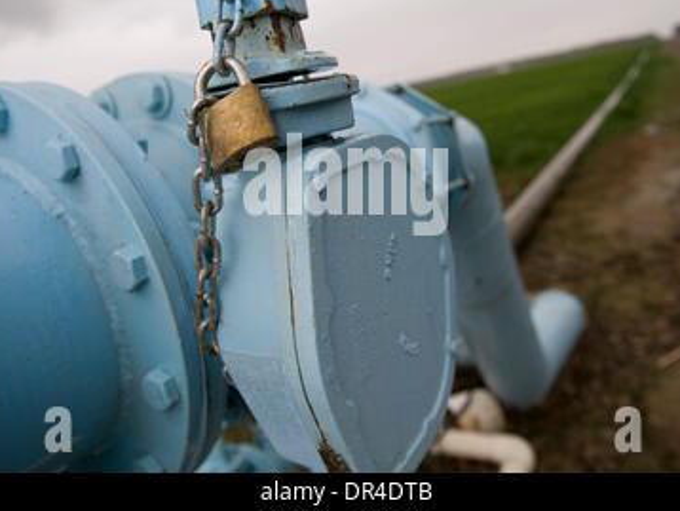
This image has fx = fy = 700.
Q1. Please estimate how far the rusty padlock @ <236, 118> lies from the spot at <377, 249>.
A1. 16.4 cm.

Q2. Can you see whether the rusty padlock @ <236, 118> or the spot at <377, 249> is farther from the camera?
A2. The spot at <377, 249>.

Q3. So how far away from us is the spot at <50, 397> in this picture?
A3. 60.0 cm.

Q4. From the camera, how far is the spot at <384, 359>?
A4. 58.1 cm.

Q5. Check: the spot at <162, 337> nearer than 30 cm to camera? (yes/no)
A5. No.

